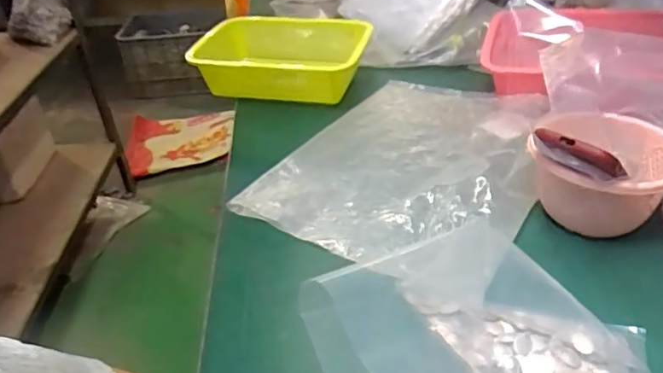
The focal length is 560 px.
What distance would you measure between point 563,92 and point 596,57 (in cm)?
7.5

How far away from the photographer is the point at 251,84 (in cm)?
87.2

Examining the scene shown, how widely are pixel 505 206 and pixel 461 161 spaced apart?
0.098 m

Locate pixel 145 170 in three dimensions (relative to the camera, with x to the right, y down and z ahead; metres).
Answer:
(-0.686, -0.060, 2.072)

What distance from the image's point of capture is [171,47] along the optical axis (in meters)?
2.774

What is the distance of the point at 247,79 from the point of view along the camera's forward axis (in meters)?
0.870

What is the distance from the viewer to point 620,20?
863mm

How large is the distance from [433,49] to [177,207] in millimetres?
1299

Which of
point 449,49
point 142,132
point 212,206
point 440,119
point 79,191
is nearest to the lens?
point 440,119

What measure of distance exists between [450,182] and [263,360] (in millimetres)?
315

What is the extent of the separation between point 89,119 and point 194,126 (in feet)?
1.598

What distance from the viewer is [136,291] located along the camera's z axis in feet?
5.520

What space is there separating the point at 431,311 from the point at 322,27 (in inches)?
24.86

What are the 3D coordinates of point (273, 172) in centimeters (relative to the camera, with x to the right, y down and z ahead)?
(-7.3, -1.7, 70.4)

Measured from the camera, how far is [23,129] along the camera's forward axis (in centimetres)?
166.1

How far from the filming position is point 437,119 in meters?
0.828

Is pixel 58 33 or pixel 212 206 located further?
pixel 212 206

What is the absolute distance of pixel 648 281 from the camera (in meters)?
0.536

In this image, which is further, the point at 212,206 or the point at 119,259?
the point at 212,206

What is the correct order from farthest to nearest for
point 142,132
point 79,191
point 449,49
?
point 142,132 → point 79,191 → point 449,49

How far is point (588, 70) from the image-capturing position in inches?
26.93

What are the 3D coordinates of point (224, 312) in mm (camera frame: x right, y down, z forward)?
(-102, 120, 534)

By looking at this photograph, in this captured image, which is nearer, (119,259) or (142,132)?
(119,259)
